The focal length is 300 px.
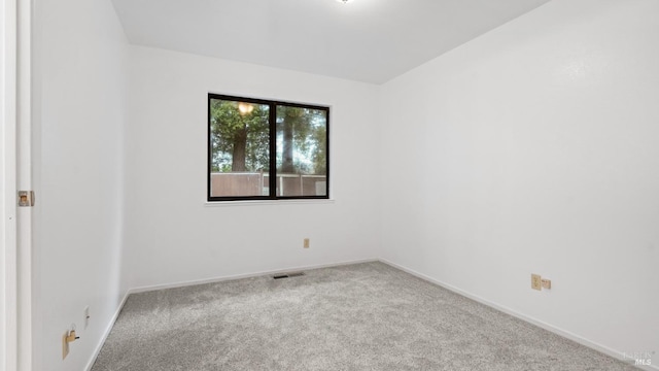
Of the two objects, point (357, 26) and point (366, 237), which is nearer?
point (357, 26)

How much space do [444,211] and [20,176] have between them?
3.14 meters

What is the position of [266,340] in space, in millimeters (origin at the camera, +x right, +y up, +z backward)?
(-434, -1063, -2037)

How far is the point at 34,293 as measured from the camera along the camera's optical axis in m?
1.10

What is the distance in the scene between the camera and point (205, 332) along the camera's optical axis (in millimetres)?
2145

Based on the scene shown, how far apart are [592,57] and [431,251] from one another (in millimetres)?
2156

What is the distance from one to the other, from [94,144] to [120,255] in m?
1.20

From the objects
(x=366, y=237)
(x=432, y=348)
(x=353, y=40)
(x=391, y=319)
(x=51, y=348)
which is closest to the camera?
(x=51, y=348)

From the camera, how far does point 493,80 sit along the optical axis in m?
2.63

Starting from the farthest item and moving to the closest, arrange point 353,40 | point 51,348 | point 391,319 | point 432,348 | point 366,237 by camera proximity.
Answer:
point 366,237
point 353,40
point 391,319
point 432,348
point 51,348

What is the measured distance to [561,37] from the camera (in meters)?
2.15

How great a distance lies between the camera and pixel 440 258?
126 inches

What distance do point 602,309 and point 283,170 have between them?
124 inches

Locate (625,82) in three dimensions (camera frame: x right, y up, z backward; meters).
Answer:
(1.84, 0.64, -1.84)

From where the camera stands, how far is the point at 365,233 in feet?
13.4

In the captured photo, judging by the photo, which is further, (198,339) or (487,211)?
(487,211)

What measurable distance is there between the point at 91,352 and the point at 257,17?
8.59ft

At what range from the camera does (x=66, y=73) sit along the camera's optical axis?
1409 millimetres

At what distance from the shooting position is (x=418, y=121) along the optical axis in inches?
138

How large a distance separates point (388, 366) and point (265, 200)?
2.28m

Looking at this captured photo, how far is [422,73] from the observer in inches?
135

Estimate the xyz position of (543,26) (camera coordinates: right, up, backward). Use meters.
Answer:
(1.63, 1.21, -2.26)
